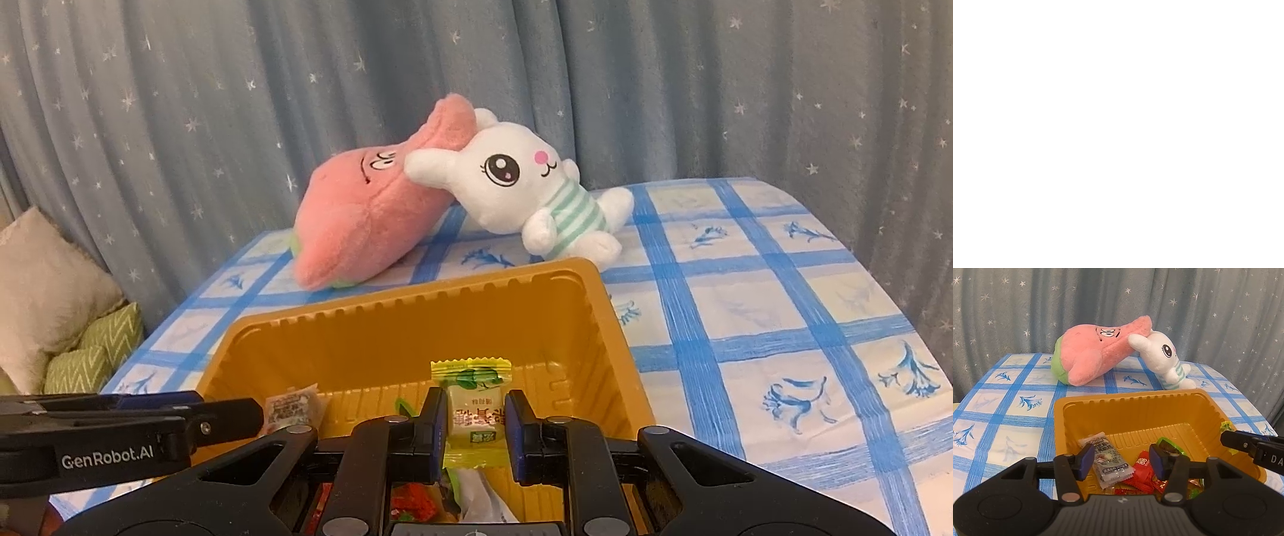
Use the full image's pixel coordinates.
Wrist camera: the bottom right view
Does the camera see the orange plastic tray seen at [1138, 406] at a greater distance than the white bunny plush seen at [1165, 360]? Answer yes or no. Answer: No
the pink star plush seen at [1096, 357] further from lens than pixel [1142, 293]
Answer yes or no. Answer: No
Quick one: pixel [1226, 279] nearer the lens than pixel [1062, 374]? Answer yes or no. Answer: No
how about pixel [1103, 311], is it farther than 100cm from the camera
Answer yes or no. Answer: No
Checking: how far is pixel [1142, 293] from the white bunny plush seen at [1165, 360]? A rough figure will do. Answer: 27cm
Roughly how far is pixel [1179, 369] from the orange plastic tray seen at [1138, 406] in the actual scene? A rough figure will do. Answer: 17cm
